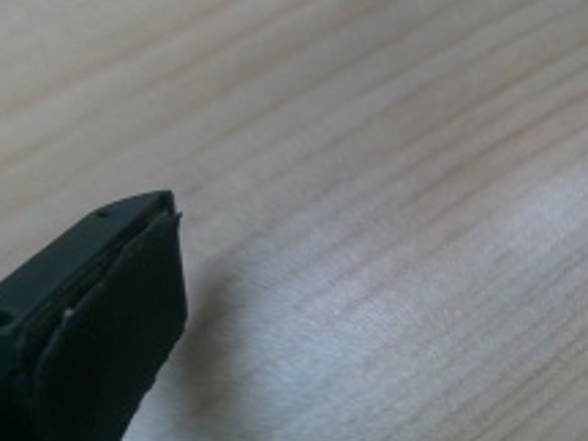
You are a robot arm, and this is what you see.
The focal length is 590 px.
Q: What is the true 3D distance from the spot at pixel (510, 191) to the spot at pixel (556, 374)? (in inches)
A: 1.3 in
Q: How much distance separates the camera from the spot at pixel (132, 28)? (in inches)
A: 5.3 in
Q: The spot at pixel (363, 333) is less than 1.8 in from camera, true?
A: No
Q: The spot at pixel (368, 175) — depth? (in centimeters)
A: 11.4 cm
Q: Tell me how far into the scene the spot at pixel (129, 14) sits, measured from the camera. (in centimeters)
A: 13.7 cm
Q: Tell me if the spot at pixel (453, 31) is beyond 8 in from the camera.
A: No
